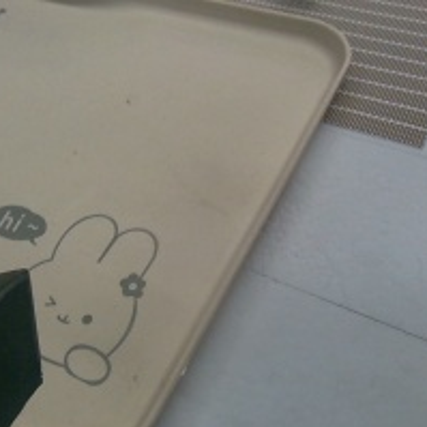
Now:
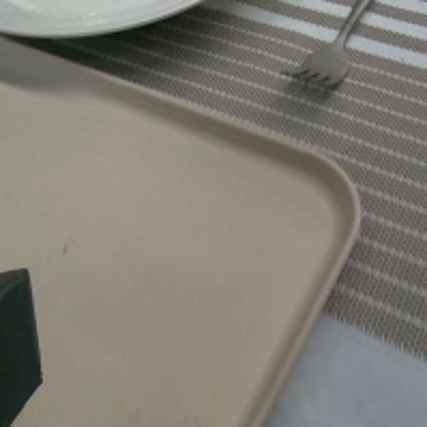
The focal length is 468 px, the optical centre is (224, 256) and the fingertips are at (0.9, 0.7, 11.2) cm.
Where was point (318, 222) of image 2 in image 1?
[317, 68]
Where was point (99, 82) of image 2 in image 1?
out of view
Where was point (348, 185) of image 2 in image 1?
[339, 37]
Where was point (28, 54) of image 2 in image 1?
out of view
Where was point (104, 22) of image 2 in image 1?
out of view
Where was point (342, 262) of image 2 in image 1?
[333, 91]
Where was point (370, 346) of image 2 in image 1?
[363, 139]
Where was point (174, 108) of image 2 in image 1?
[202, 4]
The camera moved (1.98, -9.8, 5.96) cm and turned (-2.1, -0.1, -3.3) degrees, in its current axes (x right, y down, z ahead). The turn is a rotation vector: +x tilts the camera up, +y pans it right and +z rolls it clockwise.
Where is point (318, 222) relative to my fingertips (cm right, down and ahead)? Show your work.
In image 1: (317, 68)
Lens distortion: small
Without the rotation = (317, 68) rotated by (2.1, 0.1, 3.3) degrees = (331, 54)
Disparity in y = 54 - 222 = -168 px
Pixels from centre = 54 - 256 = -202 px
Depth = (focal length · move down - pixels from centre · move ahead) / disparity = (468 · (-9.8) - (-202) · 5.96) / (-168) = (-4586.4 - (-1203.92)) / (-168) = -3382.48 / (-168) = 20.1 cm
Right of the camera = (x - centre x) · depth / focal length = (318 - 224) · 20.1 / 468 = 4.0 cm
Down from the camera = (y - centre y) · depth / focal length = (222 - 256) · 20.1 / 468 = -1.5 cm
From the fingertips = (right, down, depth) - fingertips = (4.0, -1.5, 20.1) - (0.9, 0.7, 11.2) = (3.1, -2.2, 8.9) cm
Between the fingers? no
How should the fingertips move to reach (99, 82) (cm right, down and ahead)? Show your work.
In image 1: out of view, so can't triangulate
Estimated depth ≈ 23.9 cm
Right of the camera = (x - centre x) · depth / focal length = (99 - 224) · 23.9 / 468 = -6.4 cm
Down from the camera = (y - centre y) · depth / focal length = (82 - 256) · 23.9 / 468 = -8.9 cm
From the fingertips = (right, down, depth) - fingertips = (-6.4, -8.9, 23.9) - (0.9, 0.7, 11.2) = (-7.3, -9.6, 12.7) cm
Between the fingers? no
